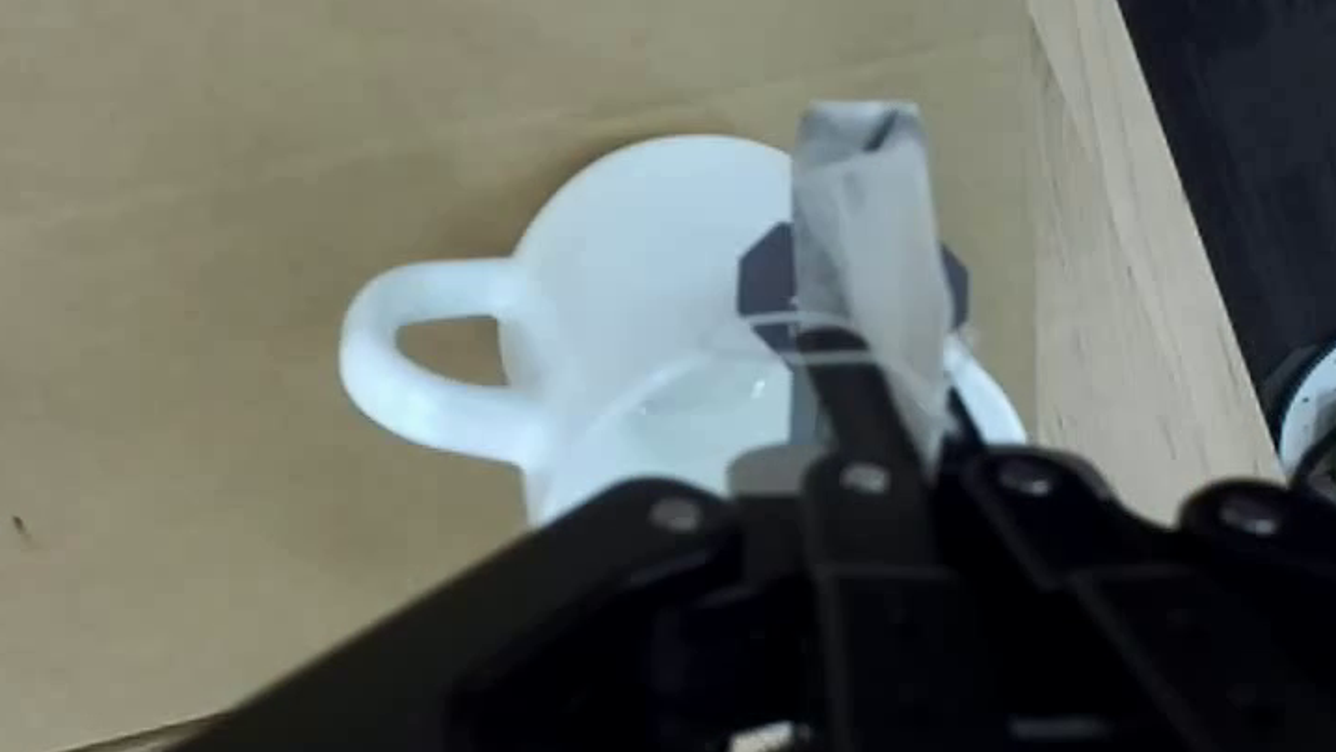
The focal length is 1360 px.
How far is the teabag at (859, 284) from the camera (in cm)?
15.5
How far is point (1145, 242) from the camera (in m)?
0.404
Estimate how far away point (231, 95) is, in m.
0.257
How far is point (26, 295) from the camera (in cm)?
26.8
